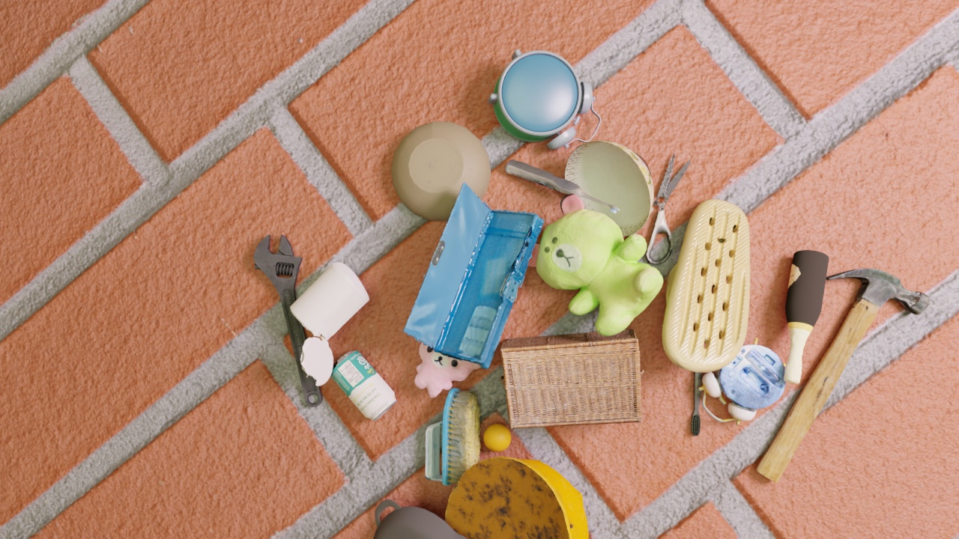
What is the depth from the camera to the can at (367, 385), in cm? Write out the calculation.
Edges: (339, 358), (386, 411)
True size across the view ~ 10.5 cm
Apparent size = sqrt((386 - 339)**2 + (411 - 358)**2) = 71 px
Focal length ~ 690 px
Depth = focal length * true size / apparent size = 690 * 10.5 / 71 = 102.0 cm
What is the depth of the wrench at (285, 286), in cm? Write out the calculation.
Edges: (262, 239), (321, 399)
True size across the view ~ 26.2 cm
Apparent size = sqrt((321 - 262)**2 + (399 - 239)**2) = 171 px
Depth = focal length * true size / apparent size = 690 * 26.2 / 171 = 105.7 cm
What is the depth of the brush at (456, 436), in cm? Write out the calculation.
Edges: (452, 388), (452, 484)
True size across the view ~ 14.0 cm
Apparent size = 484 - 388 = 96 px
Depth = focal length * true size / apparent size = 690 * 14.0 / 96 = 100.6 cm
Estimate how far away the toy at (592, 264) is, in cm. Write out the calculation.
Edges: (554, 222), (643, 311)
True size across the view ~ 17.6 cm
Apparent size = sqrt((643 - 554)**2 + (311 - 222)**2) = 126 px
Depth = focal length * true size / apparent size = 690 * 17.6 / 126 = 96.4 cm
